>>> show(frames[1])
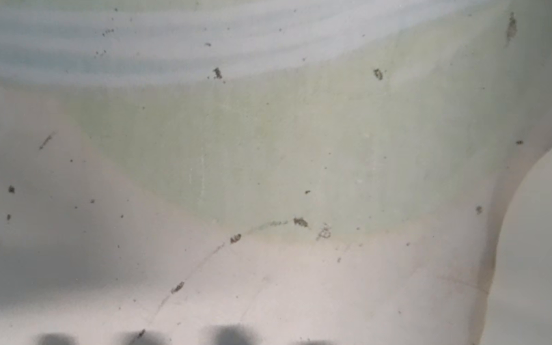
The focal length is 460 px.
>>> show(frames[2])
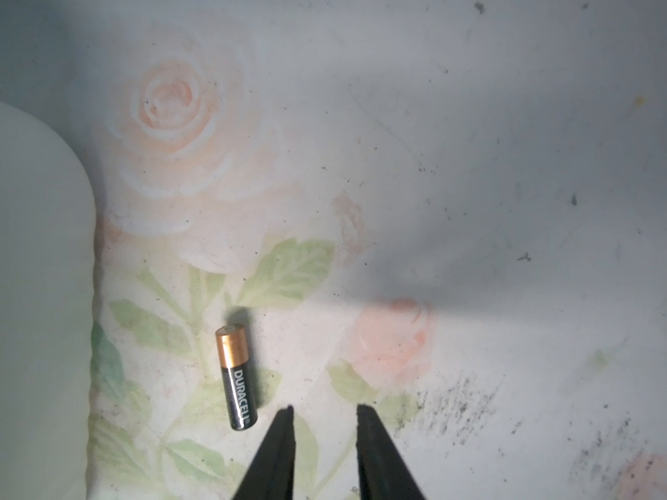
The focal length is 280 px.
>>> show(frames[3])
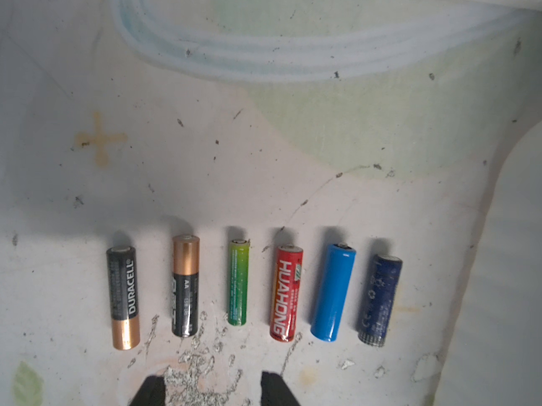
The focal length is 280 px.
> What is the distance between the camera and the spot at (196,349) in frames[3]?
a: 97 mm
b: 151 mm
b
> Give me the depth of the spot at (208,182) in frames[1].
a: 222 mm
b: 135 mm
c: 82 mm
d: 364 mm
b
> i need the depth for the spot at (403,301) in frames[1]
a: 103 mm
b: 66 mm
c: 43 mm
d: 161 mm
d
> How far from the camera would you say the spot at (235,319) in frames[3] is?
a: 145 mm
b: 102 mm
a
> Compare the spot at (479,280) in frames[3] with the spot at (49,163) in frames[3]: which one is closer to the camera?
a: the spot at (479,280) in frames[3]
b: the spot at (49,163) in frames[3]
b
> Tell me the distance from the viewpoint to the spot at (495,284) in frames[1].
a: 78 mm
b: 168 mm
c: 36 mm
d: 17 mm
b
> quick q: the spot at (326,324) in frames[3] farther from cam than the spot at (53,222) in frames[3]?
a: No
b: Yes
b
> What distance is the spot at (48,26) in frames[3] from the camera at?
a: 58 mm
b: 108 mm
b
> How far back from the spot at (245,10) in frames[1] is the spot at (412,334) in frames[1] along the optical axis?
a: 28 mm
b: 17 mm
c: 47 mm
a
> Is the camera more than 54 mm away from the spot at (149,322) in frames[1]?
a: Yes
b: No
a
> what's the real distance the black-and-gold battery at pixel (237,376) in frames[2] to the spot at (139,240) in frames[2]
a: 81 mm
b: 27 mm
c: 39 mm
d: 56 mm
a
